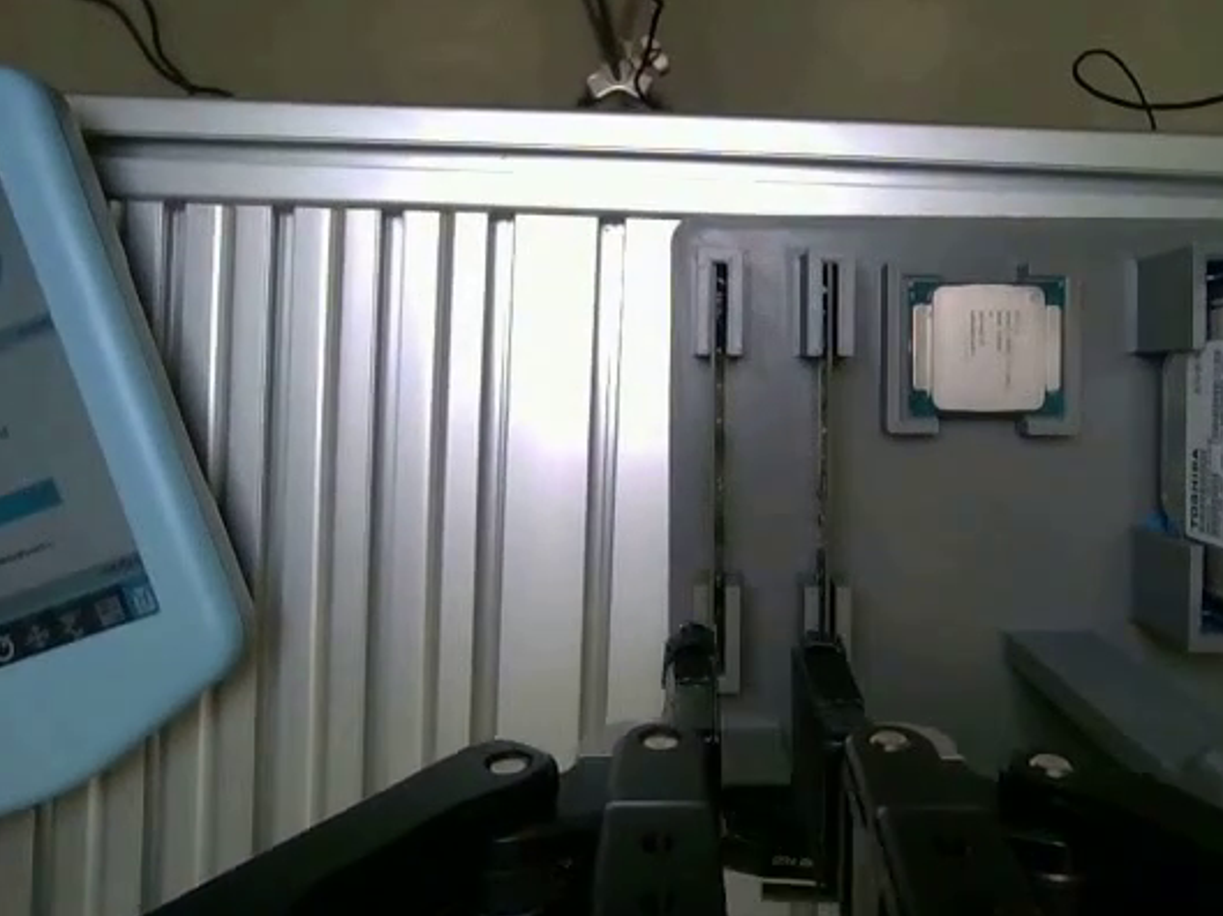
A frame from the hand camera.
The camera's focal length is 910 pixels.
Assess: is the square processor narrow enough for a finger spread of 3 cm? Return a boolean. False
If the camera stays put, does the square processor need to go right or left to end up horizontally centred? Left.
